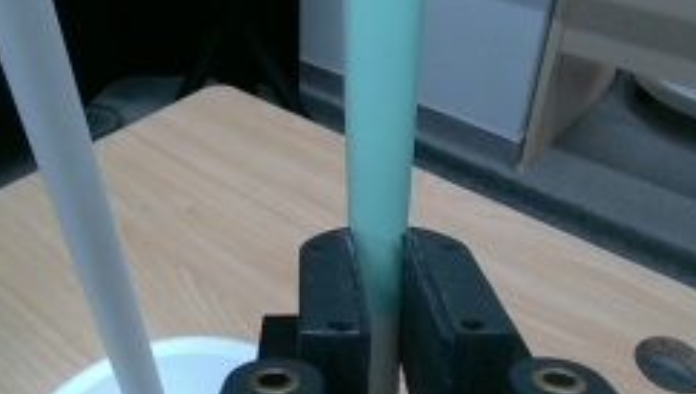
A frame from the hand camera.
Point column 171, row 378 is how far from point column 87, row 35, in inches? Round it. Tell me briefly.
The distance is about 61 inches.
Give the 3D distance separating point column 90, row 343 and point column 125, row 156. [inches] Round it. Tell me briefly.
approx 10 inches
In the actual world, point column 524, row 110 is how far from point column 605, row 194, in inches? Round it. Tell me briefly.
Just about 11 inches.
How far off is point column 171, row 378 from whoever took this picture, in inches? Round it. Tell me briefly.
16 inches, roughly.
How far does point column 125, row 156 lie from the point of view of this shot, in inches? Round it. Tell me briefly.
The depth is 24 inches.
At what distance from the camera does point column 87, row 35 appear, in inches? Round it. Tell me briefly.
Depth: 67 inches.
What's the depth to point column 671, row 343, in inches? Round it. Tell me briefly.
Roughly 17 inches.
